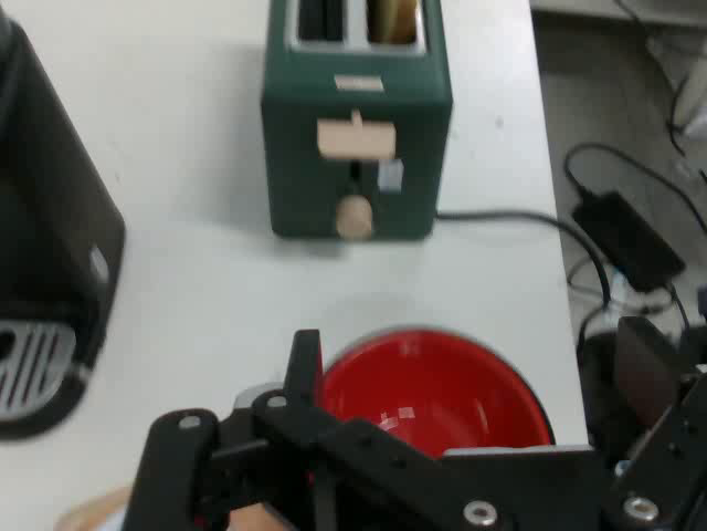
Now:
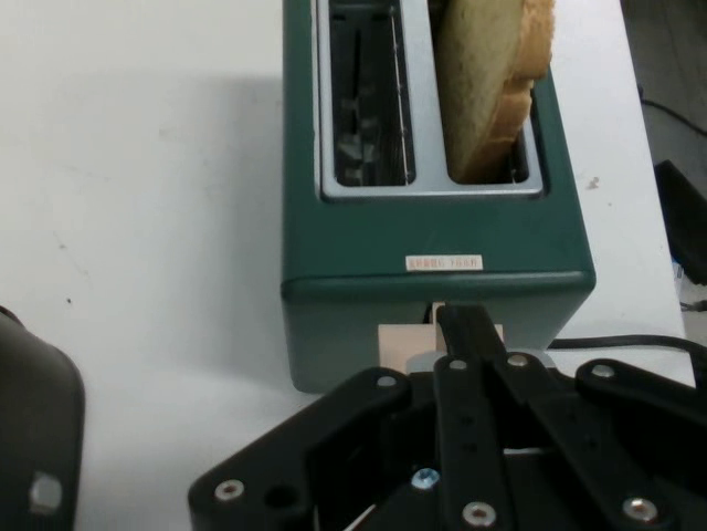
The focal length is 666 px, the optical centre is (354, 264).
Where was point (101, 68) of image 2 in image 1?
[149, 35]
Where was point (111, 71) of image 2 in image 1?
[156, 38]
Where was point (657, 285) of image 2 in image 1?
[540, 187]
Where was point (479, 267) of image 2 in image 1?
[381, 90]
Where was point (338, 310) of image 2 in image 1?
[296, 117]
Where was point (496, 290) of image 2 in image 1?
[392, 105]
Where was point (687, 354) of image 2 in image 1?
[557, 230]
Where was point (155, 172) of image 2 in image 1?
[183, 101]
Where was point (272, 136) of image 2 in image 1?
hidden
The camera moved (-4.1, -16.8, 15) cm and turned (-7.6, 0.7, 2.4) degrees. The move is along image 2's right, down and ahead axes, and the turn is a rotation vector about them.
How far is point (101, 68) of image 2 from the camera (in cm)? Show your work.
Match in image 1: (149, 35)
Lens distortion: small
With the camera's turn undone = (149, 35) rotated by (7.6, -0.7, -2.4) degrees = (116, -61)
Parallax in y = -61 - 68 = -129 px
Pixels from centre = -61 - 264 = -325 px
Depth = (focal length × move down - pixels from centre × move ahead) / parallax = (666 × (-16.8) - (-325) × 15) / (-129) = (-11188.8 - (-4875)) / (-129) = -6313.8 / (-129) = 48.9 cm
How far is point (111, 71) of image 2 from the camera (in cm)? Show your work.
Match in image 1: (156, 38)
Lens distortion: small
With the camera's turn undone = (156, 38) rotated by (7.6, -0.7, -2.4) degrees = (124, -57)
Parallax in y = -57 - 71 = -128 px
Pixels from centre = -57 - 264 = -321 px
Depth = (focal length × move down - pixels from centre × move ahead) / parallax = (666 × (-16.8) - (-321) × 15) / (-128) = (-11188.8 - (-4815)) / (-128) = -6373.8 / (-128) = 49.8 cm
